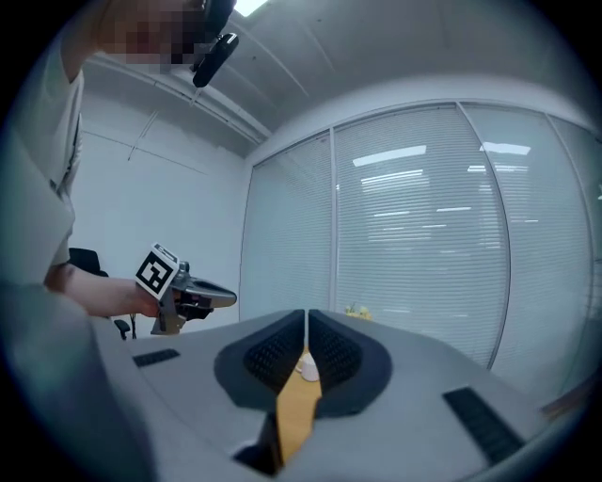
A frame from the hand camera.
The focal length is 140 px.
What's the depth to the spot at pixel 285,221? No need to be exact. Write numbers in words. forty-eight inches
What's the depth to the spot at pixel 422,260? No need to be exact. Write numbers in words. twenty-five inches
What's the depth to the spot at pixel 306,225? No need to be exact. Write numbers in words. forty-three inches
